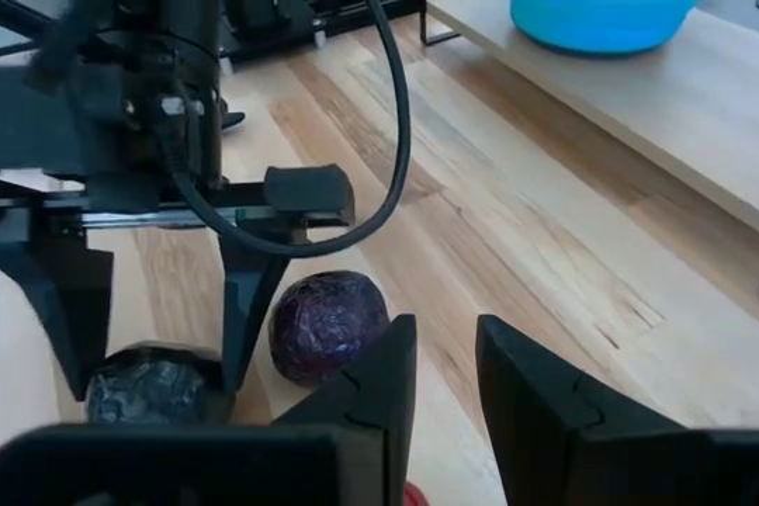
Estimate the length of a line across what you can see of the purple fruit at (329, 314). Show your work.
Actual size ≈ 6.2 cm
Opposite edges: (274, 362), (372, 279)
Apparent size = √((372 - 274)² + (362 - 279)²) = 128 px
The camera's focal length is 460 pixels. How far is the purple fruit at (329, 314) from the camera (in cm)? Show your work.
Distance from the camera = focal length · actual size / apparent size = 460 · 6.2 / 128 = 22.3 cm
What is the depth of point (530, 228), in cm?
31.1
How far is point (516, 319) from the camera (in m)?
0.264
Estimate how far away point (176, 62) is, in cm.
18.7
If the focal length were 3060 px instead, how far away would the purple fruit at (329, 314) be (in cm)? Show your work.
Distance from the camera = focal length · actual size / apparent size = 3060 · 6.2 / 128 = 148.2 cm
